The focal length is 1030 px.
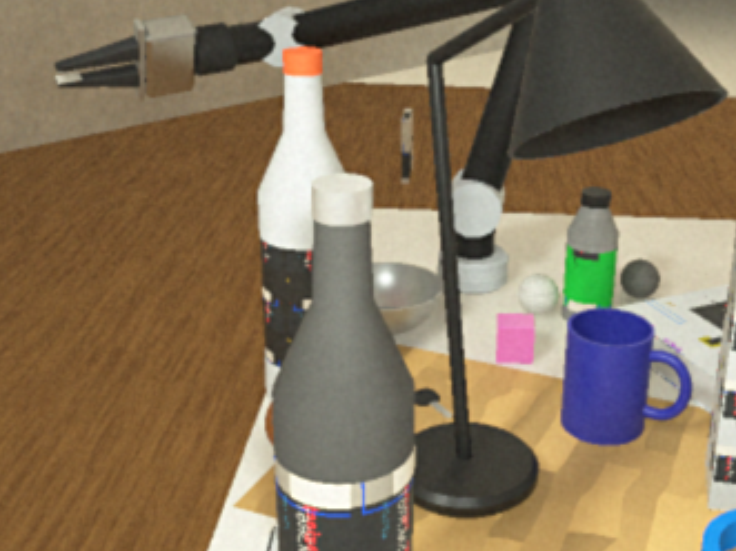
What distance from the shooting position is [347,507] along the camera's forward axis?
54.9cm

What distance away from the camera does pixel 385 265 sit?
42.51 inches

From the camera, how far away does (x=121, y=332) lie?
108.45 inches

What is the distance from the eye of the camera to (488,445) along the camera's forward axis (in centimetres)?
81.0

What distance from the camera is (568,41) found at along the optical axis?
52.9cm

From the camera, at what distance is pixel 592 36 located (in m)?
0.523

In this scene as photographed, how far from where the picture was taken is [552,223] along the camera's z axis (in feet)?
4.280

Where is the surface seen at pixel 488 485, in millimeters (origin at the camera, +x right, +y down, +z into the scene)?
(89, 154, 762)

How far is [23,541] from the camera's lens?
1993 millimetres

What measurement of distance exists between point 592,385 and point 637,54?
0.370m

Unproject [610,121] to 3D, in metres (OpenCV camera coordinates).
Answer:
(0.147, -0.094, 0.614)
